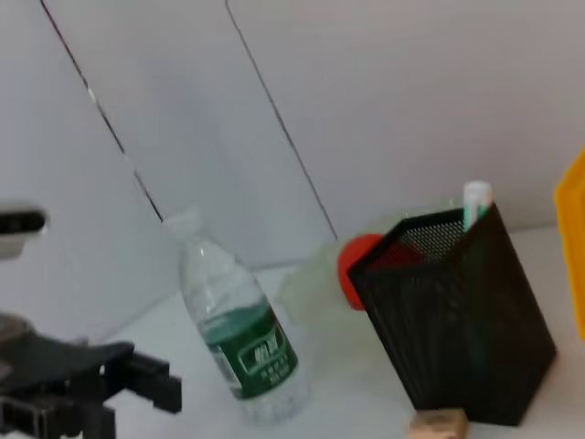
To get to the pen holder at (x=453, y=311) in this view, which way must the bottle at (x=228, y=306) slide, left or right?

right

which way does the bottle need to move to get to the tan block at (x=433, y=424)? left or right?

right

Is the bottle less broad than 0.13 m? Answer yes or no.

Yes

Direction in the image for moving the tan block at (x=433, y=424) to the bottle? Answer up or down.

up

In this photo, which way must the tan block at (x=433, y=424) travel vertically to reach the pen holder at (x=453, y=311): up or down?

up

